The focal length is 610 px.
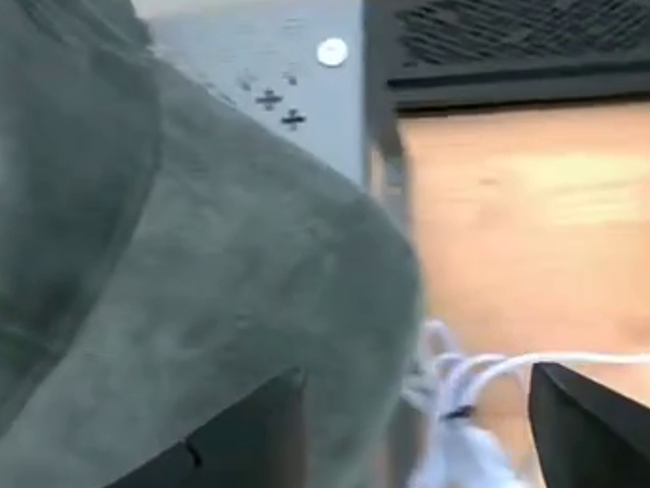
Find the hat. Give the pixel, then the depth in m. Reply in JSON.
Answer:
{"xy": [38, 224], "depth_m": 0.139}

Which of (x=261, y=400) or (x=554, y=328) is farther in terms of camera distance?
(x=554, y=328)

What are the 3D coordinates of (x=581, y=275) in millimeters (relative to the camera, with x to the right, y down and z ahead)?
(127, 16, 296)

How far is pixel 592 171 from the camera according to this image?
306 millimetres

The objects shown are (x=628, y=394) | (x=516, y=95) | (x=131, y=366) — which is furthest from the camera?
(x=516, y=95)

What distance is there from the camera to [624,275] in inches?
11.43

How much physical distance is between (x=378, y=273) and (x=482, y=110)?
20.8 cm

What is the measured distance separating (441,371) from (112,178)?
0.199m

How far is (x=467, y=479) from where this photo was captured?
10.17 inches

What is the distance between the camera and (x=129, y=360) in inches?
5.65

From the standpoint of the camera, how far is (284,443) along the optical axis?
0.081m

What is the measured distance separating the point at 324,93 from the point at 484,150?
0.152 m

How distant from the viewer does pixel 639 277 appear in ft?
0.946

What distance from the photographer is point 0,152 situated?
0.450 feet

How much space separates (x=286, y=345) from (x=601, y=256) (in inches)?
8.24

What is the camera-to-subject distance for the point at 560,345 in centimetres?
29.0

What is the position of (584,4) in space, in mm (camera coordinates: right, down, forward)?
(136, -125, 320)

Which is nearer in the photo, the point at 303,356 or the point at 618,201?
the point at 303,356
